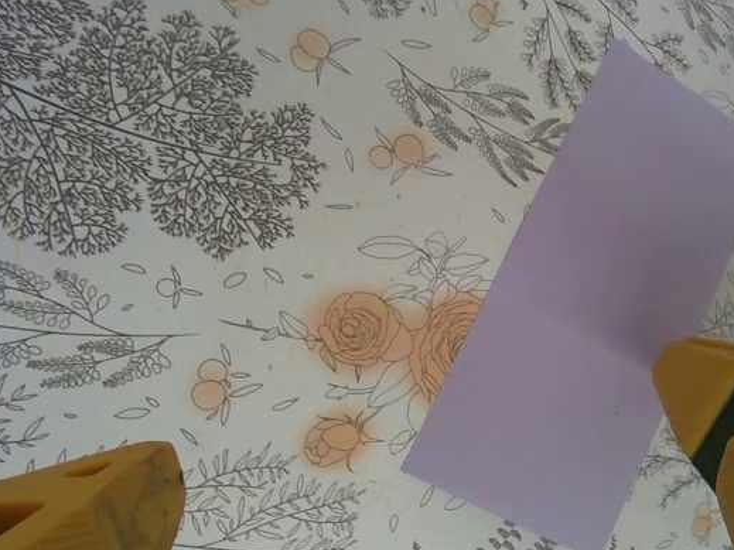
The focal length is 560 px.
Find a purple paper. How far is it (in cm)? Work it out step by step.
Position in the image: (543, 420)
Edges: (499, 515), (700, 98)
Apparent span = √((700 - 499)² + (515 - 98)²) = 463 px
True span ≈ 20.4 cm
Depth = focal length · true span / apparent span = 560 · 20.4 / 463 = 24.7 cm
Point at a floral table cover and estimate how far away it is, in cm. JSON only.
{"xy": [276, 132], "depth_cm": 18.5}
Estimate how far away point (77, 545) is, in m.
0.070
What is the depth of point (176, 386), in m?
0.175
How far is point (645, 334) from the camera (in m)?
0.245
